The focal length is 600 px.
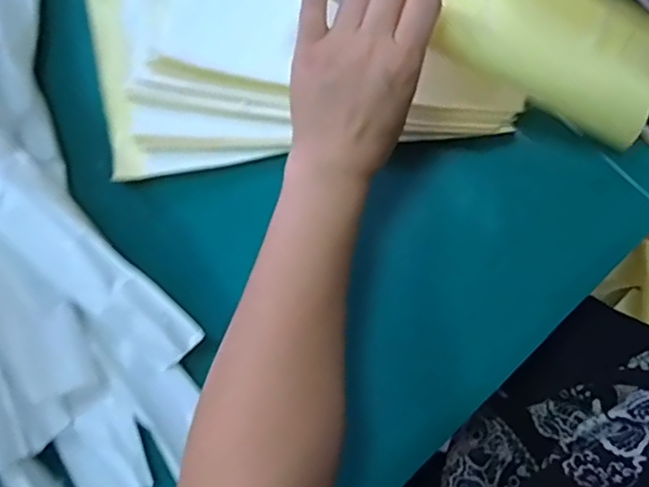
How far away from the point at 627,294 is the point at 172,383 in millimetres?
937

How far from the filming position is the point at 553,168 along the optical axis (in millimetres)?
417

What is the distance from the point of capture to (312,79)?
1.126 feet

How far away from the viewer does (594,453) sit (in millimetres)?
279

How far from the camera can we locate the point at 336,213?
0.34 m

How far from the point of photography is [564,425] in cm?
44.2

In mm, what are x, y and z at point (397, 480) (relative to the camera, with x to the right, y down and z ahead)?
(52, 163, 411)

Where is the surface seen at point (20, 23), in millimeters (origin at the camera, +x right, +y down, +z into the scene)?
(-219, -161, 460)

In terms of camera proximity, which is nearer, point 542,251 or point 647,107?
point 647,107

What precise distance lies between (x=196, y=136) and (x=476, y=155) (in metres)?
0.21

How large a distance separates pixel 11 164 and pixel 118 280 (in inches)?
3.77

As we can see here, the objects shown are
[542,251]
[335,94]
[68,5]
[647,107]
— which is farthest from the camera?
[68,5]

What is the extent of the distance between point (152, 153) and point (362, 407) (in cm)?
23.7

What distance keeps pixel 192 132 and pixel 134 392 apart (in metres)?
0.19

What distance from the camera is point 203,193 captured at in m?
0.45

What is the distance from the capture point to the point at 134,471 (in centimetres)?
40.0

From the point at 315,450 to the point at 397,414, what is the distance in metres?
0.13

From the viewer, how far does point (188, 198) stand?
0.45 metres

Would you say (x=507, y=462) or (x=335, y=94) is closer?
(x=335, y=94)

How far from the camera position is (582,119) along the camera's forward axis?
40.8 centimetres

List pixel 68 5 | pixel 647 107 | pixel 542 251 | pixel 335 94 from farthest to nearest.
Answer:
1. pixel 68 5
2. pixel 542 251
3. pixel 647 107
4. pixel 335 94

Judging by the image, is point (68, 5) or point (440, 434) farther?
point (68, 5)

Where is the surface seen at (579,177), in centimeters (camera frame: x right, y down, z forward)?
(18.7, -4.8, 41.4)
